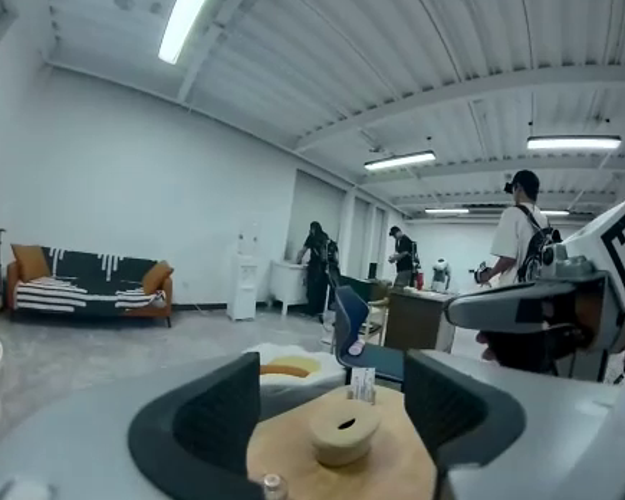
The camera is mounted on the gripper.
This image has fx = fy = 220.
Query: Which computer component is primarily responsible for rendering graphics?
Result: The graphics processing unit (GPU)
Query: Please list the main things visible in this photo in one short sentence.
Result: The photo shows a sofa with cushions, a white water dispenser, a blue chair, several people, ceiling lights, and a rounded beige object on a surface between two dark gripper jaws.
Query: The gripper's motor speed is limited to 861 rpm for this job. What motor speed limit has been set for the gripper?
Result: 861 rpm
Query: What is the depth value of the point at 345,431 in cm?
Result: 47
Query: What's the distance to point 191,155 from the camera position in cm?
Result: 271
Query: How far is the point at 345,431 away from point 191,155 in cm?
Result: 334
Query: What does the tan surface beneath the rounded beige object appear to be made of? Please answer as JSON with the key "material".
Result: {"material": "wood"}
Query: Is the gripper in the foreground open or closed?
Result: The gripper is open.
